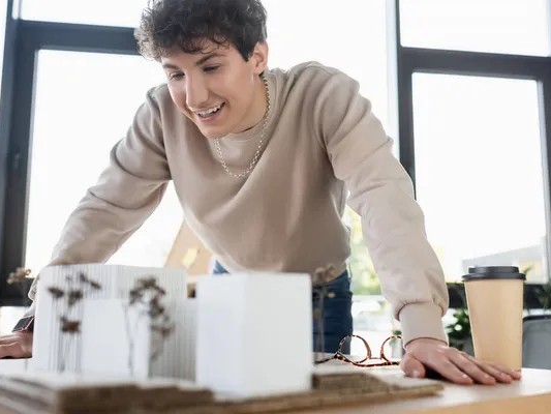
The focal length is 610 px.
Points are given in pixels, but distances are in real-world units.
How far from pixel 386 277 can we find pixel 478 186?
2.27m

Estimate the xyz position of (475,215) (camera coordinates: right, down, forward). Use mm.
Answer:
(1002, 44, 3048)

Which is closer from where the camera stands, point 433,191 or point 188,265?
point 188,265

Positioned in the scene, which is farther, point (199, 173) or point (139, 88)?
point (139, 88)

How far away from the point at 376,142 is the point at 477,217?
2.05m

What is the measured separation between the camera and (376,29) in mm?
3104

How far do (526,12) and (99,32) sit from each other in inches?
88.3

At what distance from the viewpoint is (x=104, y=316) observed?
61 centimetres

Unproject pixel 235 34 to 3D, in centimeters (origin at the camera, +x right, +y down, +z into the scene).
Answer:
(-8, -33, 117)

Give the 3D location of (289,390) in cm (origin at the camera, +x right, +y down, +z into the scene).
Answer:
(1, 16, 53)

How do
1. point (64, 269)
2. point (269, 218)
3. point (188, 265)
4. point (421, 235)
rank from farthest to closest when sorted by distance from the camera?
point (188, 265) → point (269, 218) → point (421, 235) → point (64, 269)

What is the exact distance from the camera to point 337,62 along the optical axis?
9.72ft

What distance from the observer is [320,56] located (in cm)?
295

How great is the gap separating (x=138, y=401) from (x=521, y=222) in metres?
2.96

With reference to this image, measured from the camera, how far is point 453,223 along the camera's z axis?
3.01 m

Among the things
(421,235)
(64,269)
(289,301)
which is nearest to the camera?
(289,301)

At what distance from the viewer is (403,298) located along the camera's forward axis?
933 mm

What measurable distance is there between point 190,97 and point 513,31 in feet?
8.68

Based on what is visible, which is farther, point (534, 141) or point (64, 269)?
point (534, 141)

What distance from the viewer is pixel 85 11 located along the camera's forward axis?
2.82 m

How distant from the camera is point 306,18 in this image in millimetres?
2986

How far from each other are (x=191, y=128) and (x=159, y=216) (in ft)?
4.35

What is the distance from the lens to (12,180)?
8.51ft
